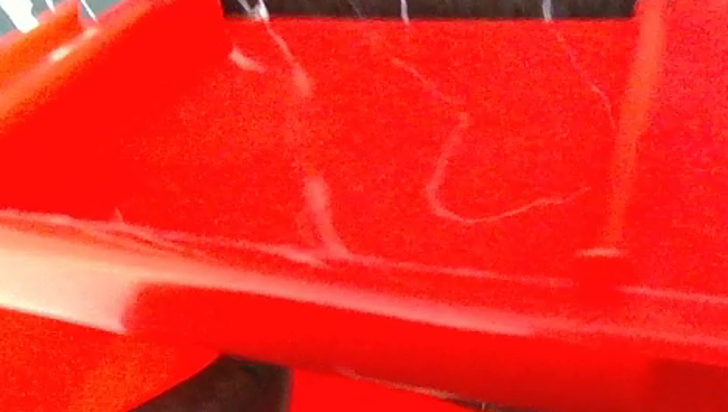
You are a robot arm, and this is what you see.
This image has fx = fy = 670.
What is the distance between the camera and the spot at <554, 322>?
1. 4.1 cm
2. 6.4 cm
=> 2
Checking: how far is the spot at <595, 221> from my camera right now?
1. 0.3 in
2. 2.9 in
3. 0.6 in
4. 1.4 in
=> 2
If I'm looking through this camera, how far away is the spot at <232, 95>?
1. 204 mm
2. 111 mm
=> 2
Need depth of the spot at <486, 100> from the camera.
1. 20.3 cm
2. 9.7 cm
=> 2
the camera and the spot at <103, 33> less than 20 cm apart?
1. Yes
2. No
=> 1
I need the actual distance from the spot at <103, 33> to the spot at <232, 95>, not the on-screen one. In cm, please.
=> 2.3 cm
